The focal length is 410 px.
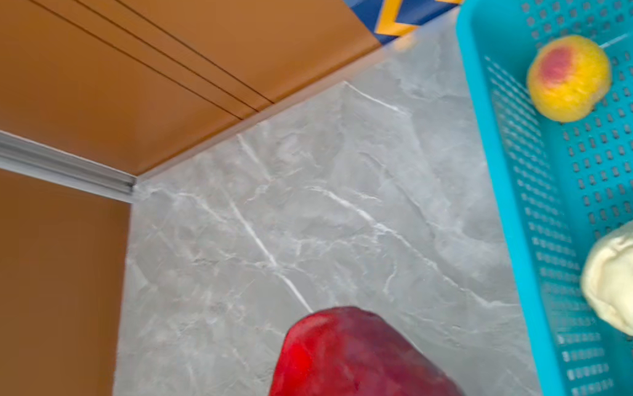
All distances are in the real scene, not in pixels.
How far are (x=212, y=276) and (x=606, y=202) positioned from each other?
0.54 meters

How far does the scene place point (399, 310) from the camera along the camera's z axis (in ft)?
1.39

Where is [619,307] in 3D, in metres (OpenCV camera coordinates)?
(0.202, 0.067, 0.241)

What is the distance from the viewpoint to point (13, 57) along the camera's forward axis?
0.64 m

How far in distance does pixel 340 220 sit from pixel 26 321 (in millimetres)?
576

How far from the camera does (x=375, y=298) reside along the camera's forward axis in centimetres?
44.8

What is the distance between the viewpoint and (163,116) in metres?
0.74

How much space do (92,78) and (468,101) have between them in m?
0.53

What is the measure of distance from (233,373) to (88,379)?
355mm

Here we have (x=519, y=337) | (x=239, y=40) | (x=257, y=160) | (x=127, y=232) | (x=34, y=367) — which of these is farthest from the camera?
(x=127, y=232)

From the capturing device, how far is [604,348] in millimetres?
278

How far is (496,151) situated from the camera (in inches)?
11.32

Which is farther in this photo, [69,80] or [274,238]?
[69,80]

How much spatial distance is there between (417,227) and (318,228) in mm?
146

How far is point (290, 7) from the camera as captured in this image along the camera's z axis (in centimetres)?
53.2

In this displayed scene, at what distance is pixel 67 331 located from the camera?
77.9 cm

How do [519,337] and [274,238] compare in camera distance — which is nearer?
[519,337]

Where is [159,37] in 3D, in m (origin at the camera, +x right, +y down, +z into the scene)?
(-0.190, -0.184, 0.588)

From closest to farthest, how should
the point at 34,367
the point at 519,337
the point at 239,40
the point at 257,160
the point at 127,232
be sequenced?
1. the point at 519,337
2. the point at 239,40
3. the point at 257,160
4. the point at 34,367
5. the point at 127,232

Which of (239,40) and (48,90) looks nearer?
(239,40)

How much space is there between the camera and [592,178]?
0.33m

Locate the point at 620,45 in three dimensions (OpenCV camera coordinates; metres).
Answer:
(0.270, -0.126, 0.343)

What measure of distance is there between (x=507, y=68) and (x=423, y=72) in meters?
0.14
